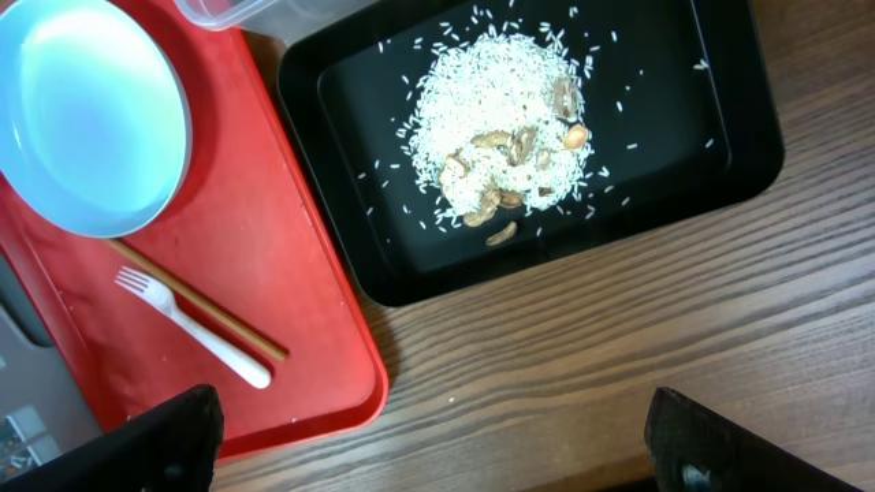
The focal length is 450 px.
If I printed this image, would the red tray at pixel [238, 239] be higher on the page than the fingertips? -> yes
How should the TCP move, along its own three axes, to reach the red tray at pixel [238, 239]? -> 0.161 m to the left / 0.075 m down / 0.257 m forward
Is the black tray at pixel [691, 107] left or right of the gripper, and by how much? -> 0.163 m to the right
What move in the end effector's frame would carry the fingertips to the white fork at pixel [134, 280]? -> 0.263 m to the left / 0.117 m down / 0.264 m forward
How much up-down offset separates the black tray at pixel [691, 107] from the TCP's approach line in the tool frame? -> 0.034 m up
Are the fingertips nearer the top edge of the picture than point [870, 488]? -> yes
